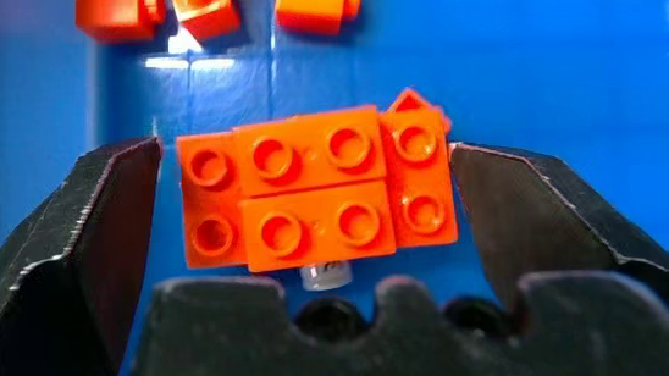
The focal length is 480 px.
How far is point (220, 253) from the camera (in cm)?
10.9
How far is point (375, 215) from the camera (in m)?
0.105
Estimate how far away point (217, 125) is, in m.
0.142
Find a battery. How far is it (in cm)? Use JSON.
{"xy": [326, 275], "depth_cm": 12.4}
